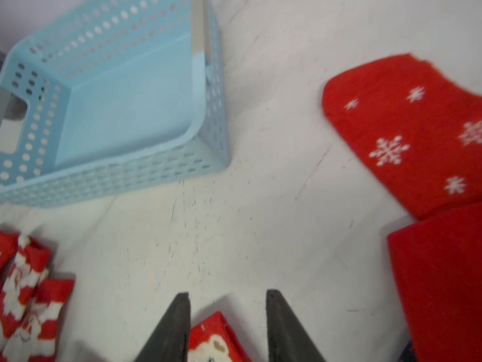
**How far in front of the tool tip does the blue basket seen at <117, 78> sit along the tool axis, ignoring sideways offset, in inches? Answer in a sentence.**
The gripper's remaining advance to be level with the blue basket seen at <117, 78> is 11.5 in.

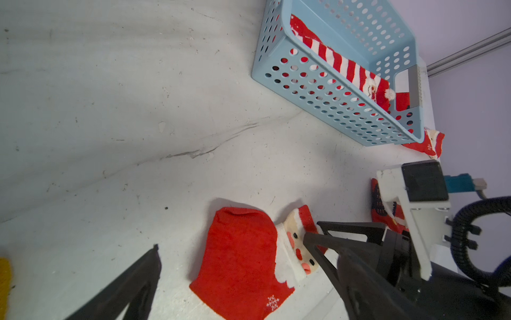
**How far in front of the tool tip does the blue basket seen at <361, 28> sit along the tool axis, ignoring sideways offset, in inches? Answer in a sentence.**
The gripper's remaining advance to be level with the blue basket seen at <361, 28> is 13.6 in.

